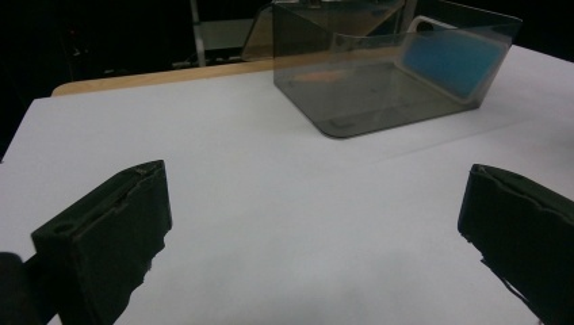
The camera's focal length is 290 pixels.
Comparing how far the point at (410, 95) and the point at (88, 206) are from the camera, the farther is the point at (410, 95).
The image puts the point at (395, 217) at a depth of 217 mm.
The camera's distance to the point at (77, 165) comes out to 253 mm.
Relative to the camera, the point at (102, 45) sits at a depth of 1555 mm.
